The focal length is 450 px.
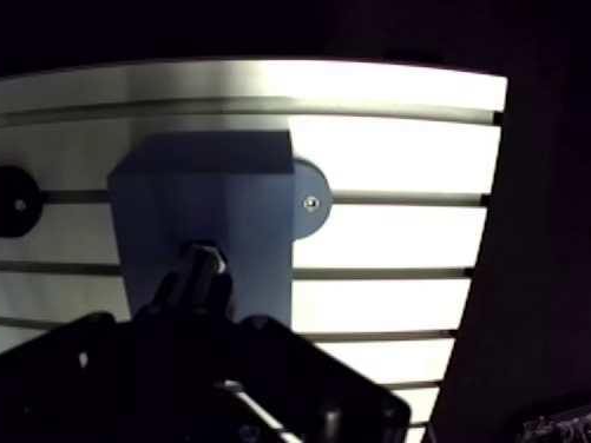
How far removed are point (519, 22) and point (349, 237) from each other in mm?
1156

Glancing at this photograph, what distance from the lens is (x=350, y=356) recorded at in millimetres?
300

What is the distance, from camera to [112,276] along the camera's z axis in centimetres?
26.8

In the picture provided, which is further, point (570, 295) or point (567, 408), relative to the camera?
point (567, 408)

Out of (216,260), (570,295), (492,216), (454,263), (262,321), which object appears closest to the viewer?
(262,321)

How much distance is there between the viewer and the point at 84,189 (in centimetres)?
24.2

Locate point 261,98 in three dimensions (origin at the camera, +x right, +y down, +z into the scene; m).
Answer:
(-0.017, -0.064, 0.228)

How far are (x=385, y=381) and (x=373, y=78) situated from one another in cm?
21.3

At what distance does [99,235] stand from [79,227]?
1.4cm

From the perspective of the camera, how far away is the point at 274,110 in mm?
232

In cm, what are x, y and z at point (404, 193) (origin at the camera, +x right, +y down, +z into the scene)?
(6.3, -1.6, 25.7)

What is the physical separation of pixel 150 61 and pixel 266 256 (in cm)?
12.1

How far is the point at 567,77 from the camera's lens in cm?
113.1

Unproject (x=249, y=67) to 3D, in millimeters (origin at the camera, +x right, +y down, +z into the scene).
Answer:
(-23, -78, 218)

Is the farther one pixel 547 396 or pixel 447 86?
pixel 547 396

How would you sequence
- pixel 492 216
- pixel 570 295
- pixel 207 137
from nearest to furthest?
pixel 207 137
pixel 492 216
pixel 570 295

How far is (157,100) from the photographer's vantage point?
22.4 centimetres

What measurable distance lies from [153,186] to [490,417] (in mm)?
2014

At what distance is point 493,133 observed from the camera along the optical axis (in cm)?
23.5

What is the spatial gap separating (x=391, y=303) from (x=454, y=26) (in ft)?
3.421

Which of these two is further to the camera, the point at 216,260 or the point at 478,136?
the point at 478,136

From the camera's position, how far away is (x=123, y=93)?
0.720 feet

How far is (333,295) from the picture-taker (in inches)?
10.93
